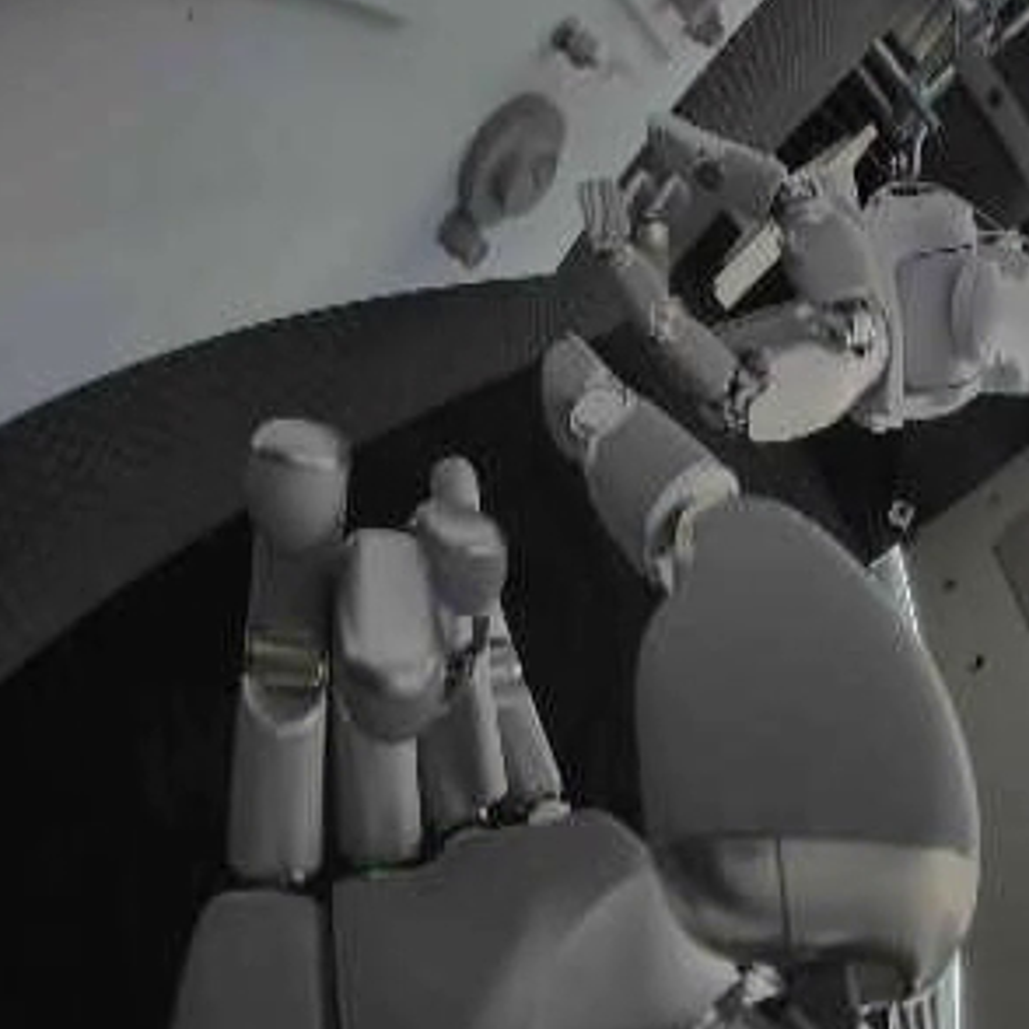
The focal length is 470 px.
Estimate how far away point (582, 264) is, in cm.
42.0
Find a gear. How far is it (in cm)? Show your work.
Pixel: (509, 166)
Opposite edges: (463, 260), (543, 100)
Apparent size = sqrt((543 - 463)**2 + (260 - 100)**2) = 179 px
True size ~ 7.3 cm
Distance from the camera = focal length * true size / apparent size = 470 * 7.3 / 179 = 19.2 cm
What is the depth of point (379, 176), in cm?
15.3
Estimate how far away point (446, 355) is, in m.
0.348
